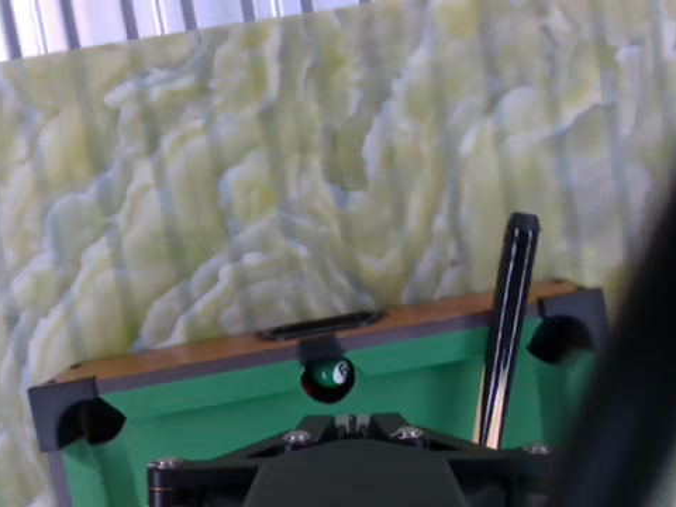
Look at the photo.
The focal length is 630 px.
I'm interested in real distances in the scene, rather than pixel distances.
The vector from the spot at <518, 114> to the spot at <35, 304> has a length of 367 mm.
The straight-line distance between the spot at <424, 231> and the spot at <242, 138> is 145 mm.
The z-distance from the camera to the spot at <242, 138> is 450 mm.
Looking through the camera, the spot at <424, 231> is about 456 mm away.
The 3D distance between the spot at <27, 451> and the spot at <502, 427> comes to 335 mm.
